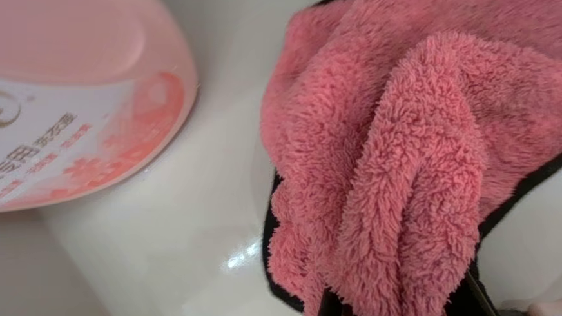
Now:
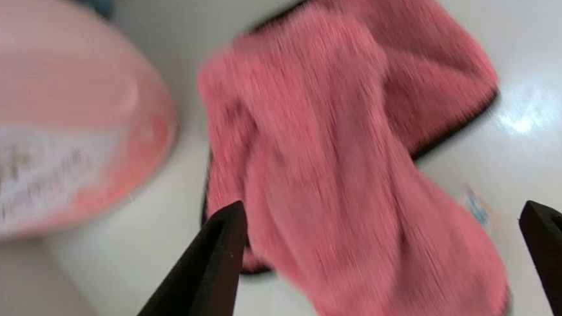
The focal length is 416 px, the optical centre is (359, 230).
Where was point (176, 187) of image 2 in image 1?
[193, 161]
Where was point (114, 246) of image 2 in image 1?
[121, 226]
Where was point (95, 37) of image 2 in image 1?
out of view
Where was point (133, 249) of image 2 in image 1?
[141, 231]
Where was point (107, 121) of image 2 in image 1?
[104, 72]
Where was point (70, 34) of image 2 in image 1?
out of view
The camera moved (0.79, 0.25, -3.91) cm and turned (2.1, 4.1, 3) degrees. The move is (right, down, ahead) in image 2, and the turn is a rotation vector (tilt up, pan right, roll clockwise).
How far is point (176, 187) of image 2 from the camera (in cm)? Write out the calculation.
In image 1: (193, 161)
Lens distortion: small
With the camera's turn undone = (193, 161) rotated by (-2.1, -4.1, -3) degrees = (155, 184)
Parallax in x = 155 - 176 = -21 px
Pixels from centre = 155 - 359 = -204 px
Depth = (focal length * move right - pixels from centre * move ahead) / parallax = (416 * 0.79 - (-204) * (-3.91)) / (-21) = (328.64 - 797.64) / (-21) = -469 / (-21) = 22.3 cm
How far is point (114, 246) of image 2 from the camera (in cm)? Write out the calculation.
In image 1: (121, 226)
Lens distortion: small
With the camera's turn undone = (121, 226) rotated by (-2.1, -4.1, -3) degrees = (80, 255)
Parallax in x = 80 - 114 = -34 px
Pixels from centre = 80 - 359 = -279 px
Depth = (focal length * move right - pixels from centre * move ahead) / parallax = (416 * 0.79 - (-279) * (-3.91)) / (-34) = (328.64 - 1090.89) / (-34) = -762.25 / (-34) = 22.4 cm
